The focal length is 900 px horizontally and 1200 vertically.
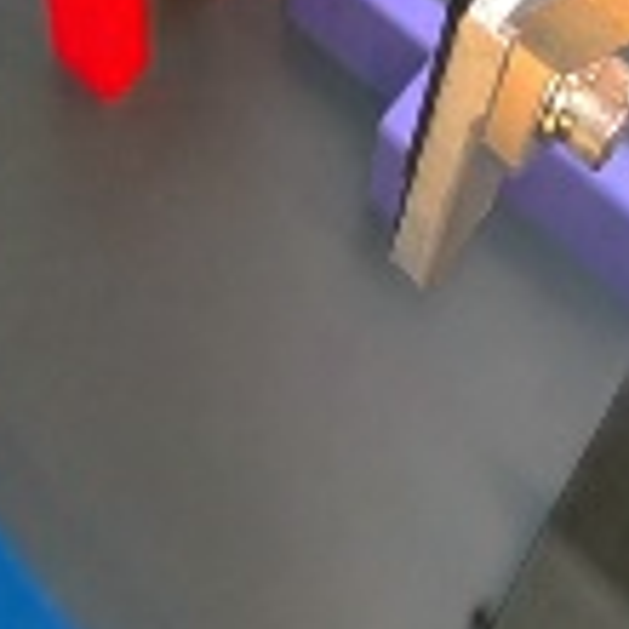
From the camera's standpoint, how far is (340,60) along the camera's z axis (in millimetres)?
335

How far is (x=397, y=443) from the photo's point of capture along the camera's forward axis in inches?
10.85

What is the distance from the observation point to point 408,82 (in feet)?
0.968

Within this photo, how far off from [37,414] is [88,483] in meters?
0.023

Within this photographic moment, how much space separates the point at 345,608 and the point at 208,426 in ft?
0.180

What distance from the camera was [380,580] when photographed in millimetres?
257

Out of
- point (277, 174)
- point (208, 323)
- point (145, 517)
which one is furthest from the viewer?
point (277, 174)

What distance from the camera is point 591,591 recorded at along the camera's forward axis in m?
0.259

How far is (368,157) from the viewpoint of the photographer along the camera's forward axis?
320mm

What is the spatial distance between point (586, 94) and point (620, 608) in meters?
0.163

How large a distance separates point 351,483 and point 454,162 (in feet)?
0.466

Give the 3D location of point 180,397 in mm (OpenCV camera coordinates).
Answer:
(-41, 19, 272)

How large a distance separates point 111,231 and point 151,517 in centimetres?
7.7

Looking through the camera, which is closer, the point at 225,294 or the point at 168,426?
the point at 168,426

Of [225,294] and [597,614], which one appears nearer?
[597,614]

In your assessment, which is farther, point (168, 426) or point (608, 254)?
point (608, 254)

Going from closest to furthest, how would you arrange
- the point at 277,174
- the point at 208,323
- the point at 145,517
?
1. the point at 145,517
2. the point at 208,323
3. the point at 277,174

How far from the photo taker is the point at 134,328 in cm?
27.9

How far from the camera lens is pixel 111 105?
12.39 inches

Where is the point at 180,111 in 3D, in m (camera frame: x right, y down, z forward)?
(-0.048, -0.055, 0.317)

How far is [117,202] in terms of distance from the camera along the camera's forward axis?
0.298 meters

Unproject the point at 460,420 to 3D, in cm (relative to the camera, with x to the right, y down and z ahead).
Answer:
(4.2, 2.3, 28.1)

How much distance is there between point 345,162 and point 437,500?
9.5 centimetres
